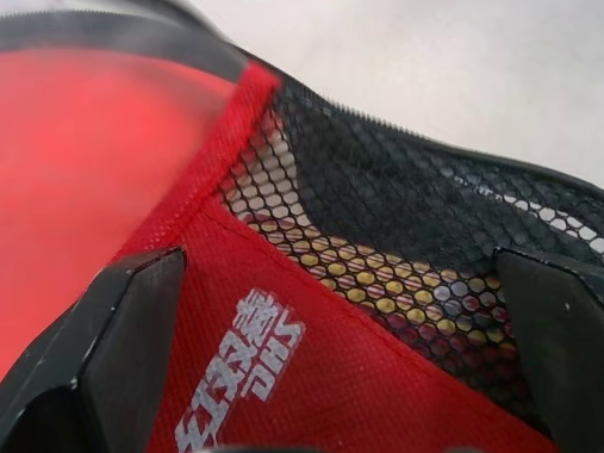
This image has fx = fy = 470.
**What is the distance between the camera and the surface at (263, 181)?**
12.0 centimeters

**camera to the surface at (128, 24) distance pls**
17.0 centimeters

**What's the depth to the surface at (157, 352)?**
8.4 centimeters

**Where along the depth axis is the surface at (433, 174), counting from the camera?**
11.0 centimeters

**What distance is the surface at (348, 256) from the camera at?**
10.8 centimeters

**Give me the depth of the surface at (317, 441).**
8.9 centimeters

